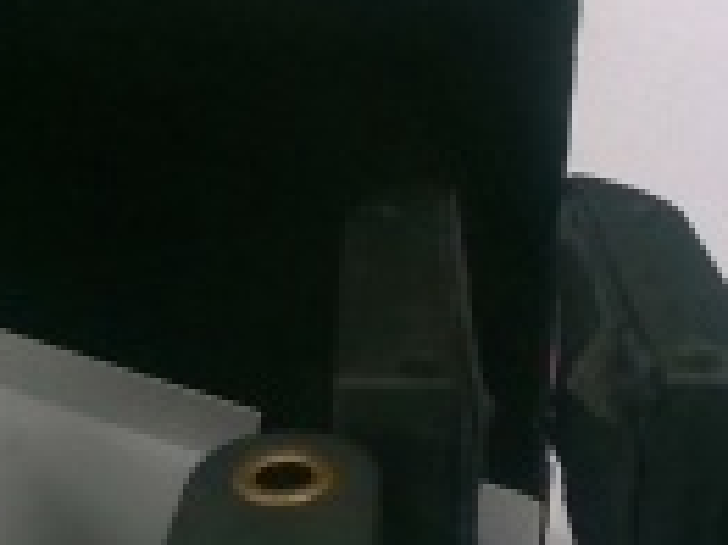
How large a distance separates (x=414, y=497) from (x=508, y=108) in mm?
34

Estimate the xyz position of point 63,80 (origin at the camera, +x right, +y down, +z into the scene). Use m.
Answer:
(-0.031, -0.020, 0.125)

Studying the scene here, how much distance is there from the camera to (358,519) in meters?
0.07

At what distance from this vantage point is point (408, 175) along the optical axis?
10.8 centimetres

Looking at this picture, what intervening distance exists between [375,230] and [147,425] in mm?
117

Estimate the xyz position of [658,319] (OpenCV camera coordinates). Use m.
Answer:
(0.020, 0.003, 0.082)

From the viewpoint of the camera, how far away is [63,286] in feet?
0.58

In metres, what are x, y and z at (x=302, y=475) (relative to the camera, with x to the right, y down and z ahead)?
(-0.003, 0.012, 0.072)

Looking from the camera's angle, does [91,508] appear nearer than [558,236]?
No

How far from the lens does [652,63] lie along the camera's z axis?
268mm

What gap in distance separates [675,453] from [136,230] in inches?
3.62

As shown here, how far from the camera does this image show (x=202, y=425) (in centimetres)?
19.7

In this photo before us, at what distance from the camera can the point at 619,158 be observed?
0.25 metres

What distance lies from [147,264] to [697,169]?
129mm

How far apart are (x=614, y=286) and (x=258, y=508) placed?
0.03m

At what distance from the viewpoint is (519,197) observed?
10.2 centimetres

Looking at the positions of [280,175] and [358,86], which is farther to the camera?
[280,175]

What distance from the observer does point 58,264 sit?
17.1 cm

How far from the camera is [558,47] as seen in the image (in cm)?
8.8

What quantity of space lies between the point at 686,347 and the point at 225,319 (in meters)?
0.10

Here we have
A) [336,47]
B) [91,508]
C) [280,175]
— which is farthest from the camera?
[91,508]

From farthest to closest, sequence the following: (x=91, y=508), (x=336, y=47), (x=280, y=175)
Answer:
(x=91, y=508) > (x=280, y=175) > (x=336, y=47)
